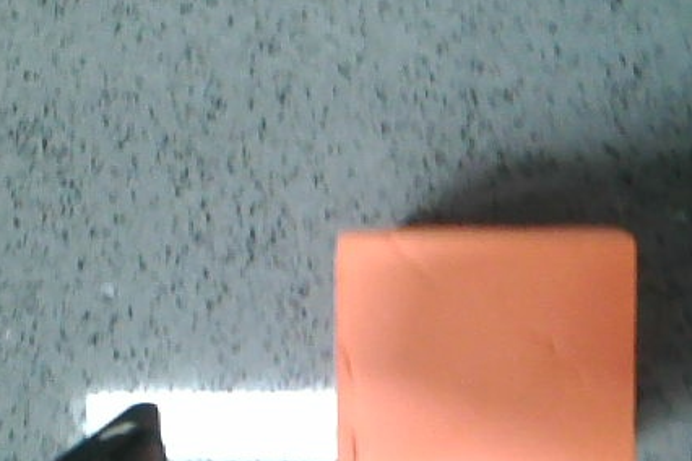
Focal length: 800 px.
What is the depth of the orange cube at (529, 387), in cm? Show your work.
True size ≈ 6.0 cm
Edges: (338, 387), (634, 387)
Size in pixels = 634 − 338 = 296 px
Distance = focal length × true size ÷ size in pixels = 800 × 6.0 ÷ 296 = 16.2 cm
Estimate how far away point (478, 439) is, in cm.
16.3
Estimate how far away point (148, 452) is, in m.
0.103
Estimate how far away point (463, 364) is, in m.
0.164
